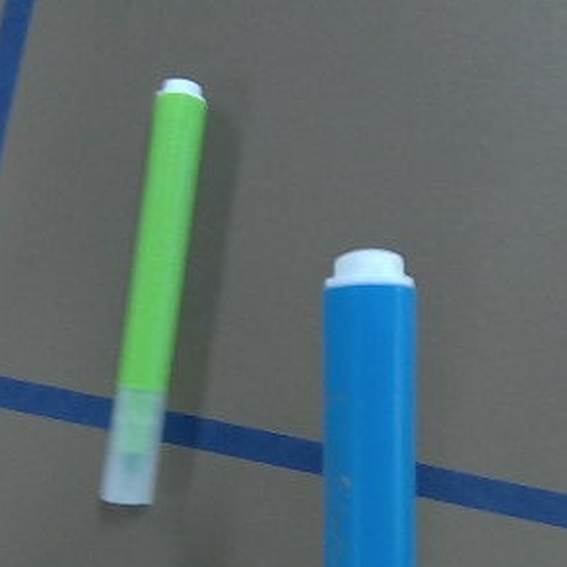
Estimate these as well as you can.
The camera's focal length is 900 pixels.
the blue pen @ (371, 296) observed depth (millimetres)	134
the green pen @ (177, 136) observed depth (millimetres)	273
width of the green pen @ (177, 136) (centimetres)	1.5
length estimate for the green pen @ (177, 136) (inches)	5.1
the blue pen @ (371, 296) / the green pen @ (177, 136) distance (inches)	6.2
